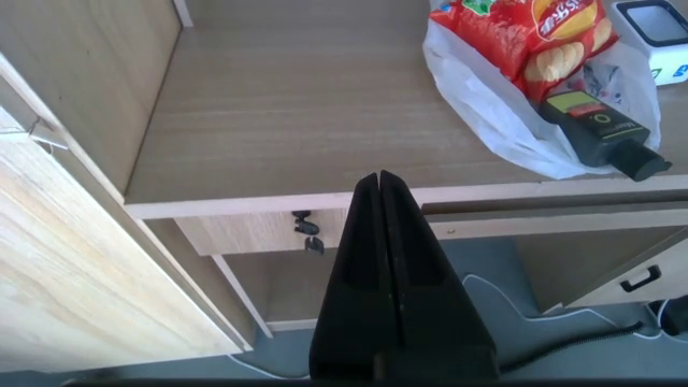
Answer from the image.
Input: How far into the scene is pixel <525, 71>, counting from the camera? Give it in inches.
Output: Approximately 17.3 in.
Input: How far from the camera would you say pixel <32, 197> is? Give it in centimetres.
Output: 29.5 cm or so.
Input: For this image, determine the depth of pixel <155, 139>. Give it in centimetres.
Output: 39.0 cm, roughly.
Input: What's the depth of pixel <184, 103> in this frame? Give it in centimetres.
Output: About 42.6 cm.
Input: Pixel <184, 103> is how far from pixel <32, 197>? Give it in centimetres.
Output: Around 18.8 cm, point to point.
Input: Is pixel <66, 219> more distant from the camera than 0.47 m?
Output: No.
